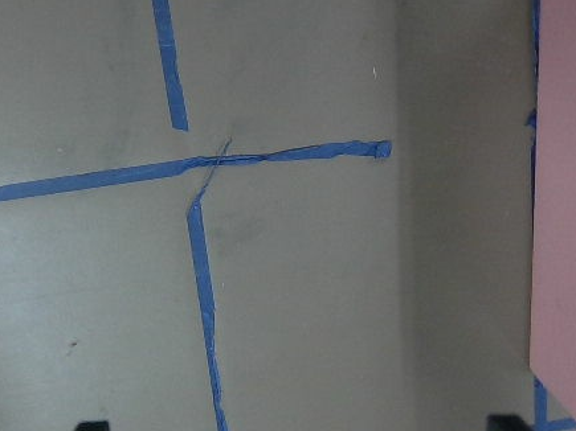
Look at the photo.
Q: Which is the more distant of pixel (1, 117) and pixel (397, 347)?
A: Pixel (397, 347) is the more distant one.
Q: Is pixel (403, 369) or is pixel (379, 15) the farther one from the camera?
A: The more distant is pixel (403, 369).
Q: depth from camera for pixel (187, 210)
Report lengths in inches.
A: That's 15.6 inches.
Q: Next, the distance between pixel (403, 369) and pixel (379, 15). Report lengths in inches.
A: About 9.6 inches, straight-line.
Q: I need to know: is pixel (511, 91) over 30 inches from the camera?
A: No
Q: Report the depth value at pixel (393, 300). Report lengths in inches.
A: Estimated at 17.0 inches.
